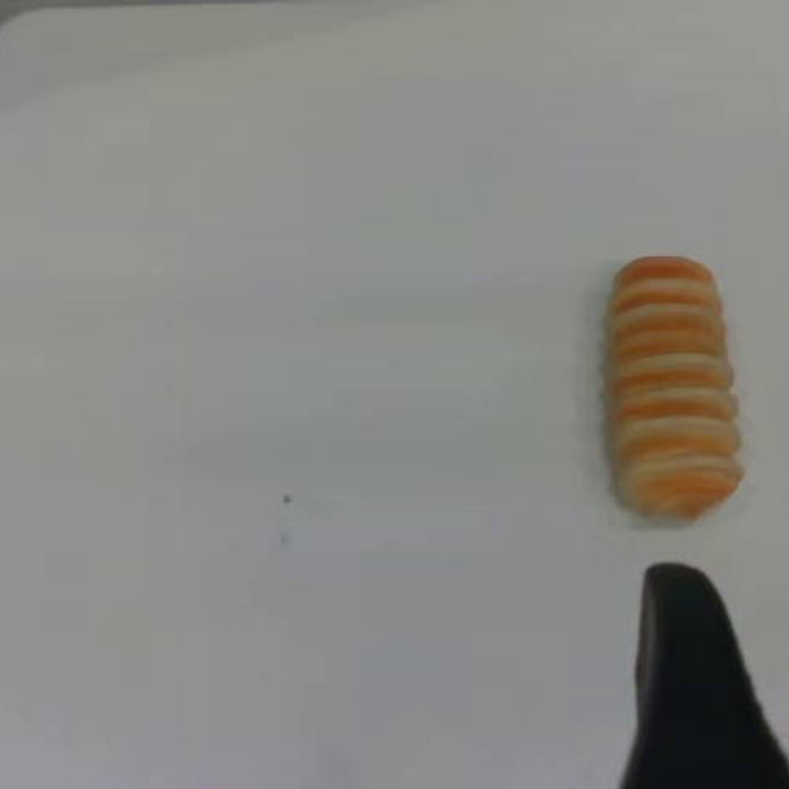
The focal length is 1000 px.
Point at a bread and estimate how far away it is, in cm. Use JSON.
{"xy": [674, 390], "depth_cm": 50.0}
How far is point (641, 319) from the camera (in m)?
0.523
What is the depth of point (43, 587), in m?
0.492
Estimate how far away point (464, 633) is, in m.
0.484
